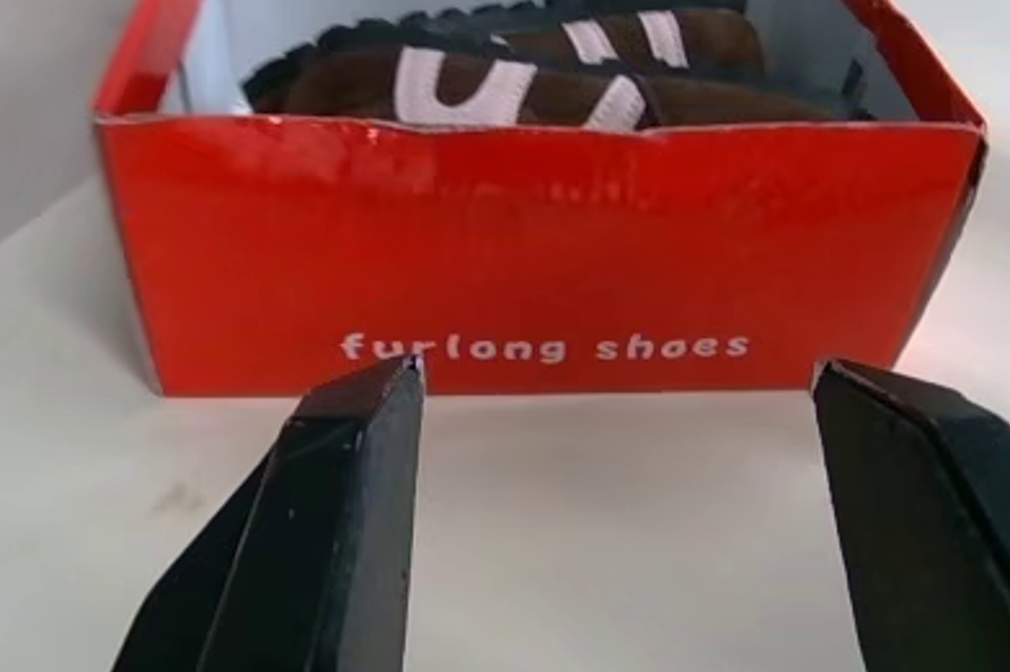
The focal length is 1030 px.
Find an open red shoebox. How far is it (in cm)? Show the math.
Location: (533, 264)
Endpoints: (96, 117), (980, 117)
Span in the image = 980 - 96 = 884 px
Real span ≈ 19.2 cm
Distance = focal length · real span / span in the image = 1030 · 19.2 / 884 = 22.4 cm
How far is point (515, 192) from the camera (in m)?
0.219
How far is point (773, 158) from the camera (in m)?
0.220
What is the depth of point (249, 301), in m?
0.234
